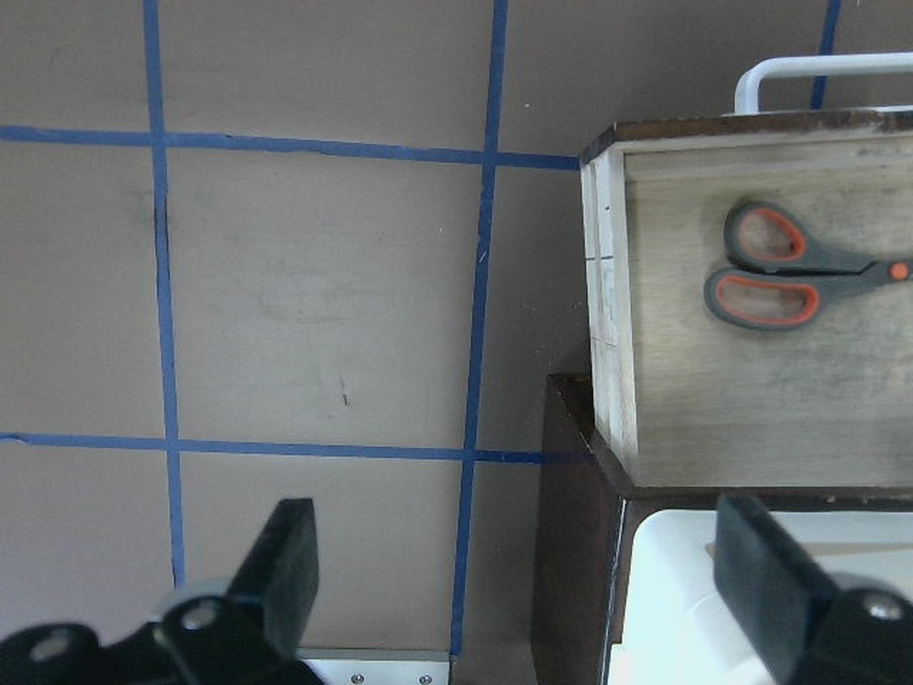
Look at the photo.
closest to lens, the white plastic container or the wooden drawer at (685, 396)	The white plastic container.
